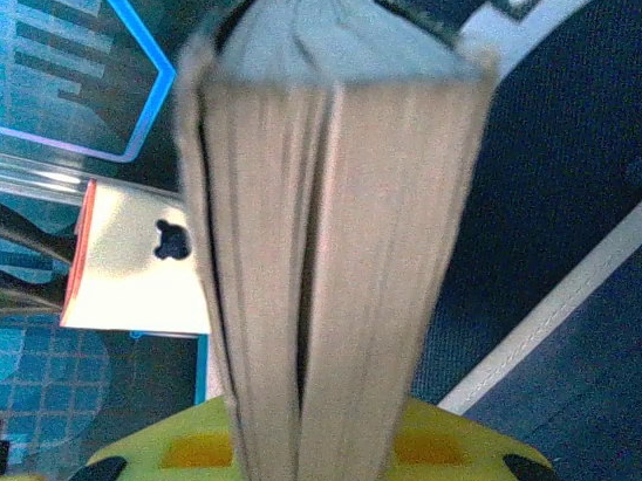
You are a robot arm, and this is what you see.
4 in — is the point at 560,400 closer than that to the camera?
No.
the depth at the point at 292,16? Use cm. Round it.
6 cm.
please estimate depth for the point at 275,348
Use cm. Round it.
5 cm.
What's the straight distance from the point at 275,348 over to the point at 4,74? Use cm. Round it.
59 cm.
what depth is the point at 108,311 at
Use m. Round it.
0.45 m.
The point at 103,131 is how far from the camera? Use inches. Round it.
23 in.
